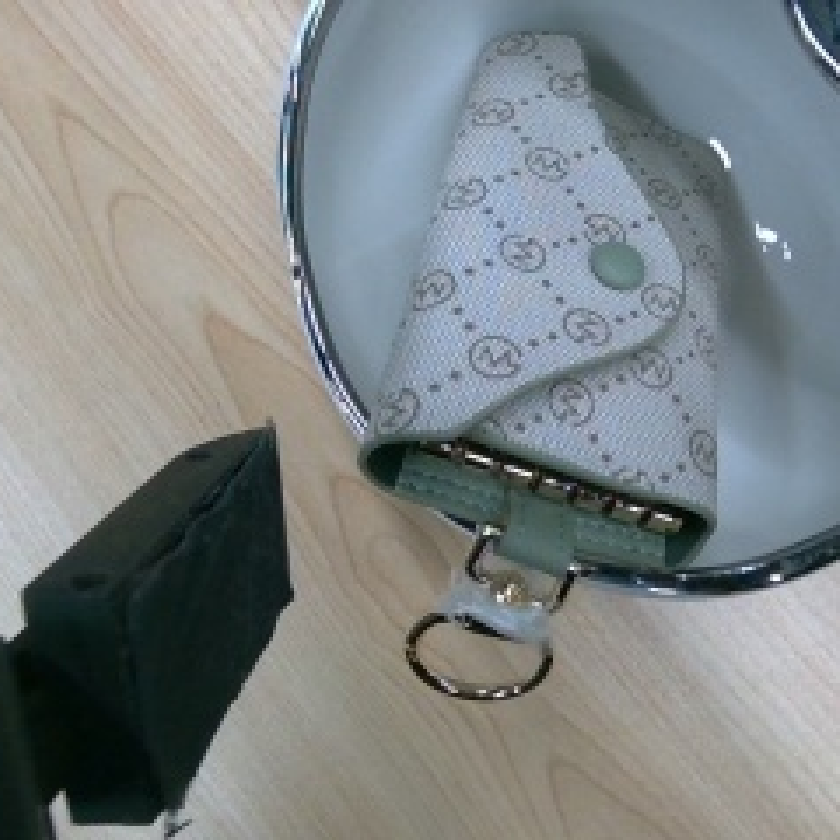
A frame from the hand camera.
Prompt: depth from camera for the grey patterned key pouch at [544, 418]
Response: 5.0 in

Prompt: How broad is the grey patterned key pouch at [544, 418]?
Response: 2.3 in

